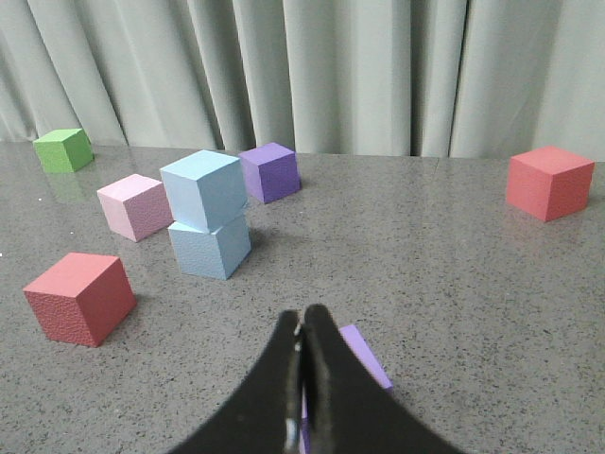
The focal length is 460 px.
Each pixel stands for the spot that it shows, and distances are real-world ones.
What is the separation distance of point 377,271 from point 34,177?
656 mm

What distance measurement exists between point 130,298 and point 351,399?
0.44 meters

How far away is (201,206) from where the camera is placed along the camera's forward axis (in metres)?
0.46

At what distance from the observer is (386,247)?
52.5 cm

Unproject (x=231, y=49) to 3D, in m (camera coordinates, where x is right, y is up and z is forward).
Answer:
(-0.116, 0.283, 0.794)

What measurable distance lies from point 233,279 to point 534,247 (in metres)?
0.32

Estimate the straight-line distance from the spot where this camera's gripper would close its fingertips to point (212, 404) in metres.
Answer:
0.28

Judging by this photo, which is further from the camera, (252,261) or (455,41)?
(455,41)

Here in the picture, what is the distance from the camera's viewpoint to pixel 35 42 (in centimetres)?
87.9

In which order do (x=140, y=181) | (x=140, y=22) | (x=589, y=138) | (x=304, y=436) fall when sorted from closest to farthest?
(x=304, y=436) → (x=140, y=181) → (x=589, y=138) → (x=140, y=22)

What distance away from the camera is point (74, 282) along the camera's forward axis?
0.43 m

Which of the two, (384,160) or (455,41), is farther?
(384,160)

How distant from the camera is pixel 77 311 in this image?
0.41 m

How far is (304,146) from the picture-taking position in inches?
31.59

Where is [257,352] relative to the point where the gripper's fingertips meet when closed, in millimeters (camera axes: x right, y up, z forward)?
(-40, -87, 291)

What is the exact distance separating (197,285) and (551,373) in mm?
337

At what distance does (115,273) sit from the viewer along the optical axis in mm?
451

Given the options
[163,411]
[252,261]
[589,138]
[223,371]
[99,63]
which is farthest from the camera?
[99,63]

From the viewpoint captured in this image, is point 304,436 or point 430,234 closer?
point 304,436

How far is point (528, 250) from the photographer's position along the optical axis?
1.611 feet

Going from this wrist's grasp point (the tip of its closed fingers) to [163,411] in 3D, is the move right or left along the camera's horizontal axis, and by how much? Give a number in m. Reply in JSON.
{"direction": "left", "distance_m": 0.109}

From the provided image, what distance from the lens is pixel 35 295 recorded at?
0.42 metres

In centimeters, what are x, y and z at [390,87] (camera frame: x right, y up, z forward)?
(13.5, 19.0, 69.2)

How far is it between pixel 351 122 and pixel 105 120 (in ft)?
1.60

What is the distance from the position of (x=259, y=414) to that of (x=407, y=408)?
306 mm

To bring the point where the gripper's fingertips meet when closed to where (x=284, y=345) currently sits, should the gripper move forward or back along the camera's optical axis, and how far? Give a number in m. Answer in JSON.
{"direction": "back", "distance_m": 0.024}

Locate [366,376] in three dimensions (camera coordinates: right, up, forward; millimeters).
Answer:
(12, -28, 81)
